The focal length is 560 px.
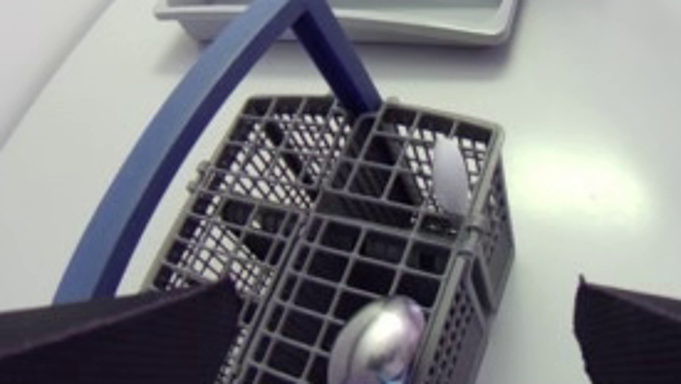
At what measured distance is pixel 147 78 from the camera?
577mm

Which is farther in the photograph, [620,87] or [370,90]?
[620,87]

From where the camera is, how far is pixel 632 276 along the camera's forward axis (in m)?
0.301

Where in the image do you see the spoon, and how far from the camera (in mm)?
(382, 343), 186 mm

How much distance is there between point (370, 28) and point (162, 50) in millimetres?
273

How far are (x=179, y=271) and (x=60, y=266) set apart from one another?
0.896 ft

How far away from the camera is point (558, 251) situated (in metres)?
0.327

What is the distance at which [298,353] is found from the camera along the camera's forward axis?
0.734 ft

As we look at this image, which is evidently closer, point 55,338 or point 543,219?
point 55,338

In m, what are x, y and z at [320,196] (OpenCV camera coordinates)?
(-0.009, 0.002, 0.255)

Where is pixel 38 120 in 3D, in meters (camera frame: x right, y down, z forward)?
(-0.376, -0.081, 0.620)

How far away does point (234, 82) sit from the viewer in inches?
7.19

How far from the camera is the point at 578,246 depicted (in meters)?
0.324

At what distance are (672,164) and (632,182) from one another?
32 mm

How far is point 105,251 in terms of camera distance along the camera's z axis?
0.151 metres

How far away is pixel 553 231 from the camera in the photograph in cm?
33.6

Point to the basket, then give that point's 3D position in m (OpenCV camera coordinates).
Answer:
(286,318), at (-0.023, 0.052, 0.229)

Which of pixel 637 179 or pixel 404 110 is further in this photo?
pixel 637 179

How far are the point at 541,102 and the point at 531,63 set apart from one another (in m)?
0.042
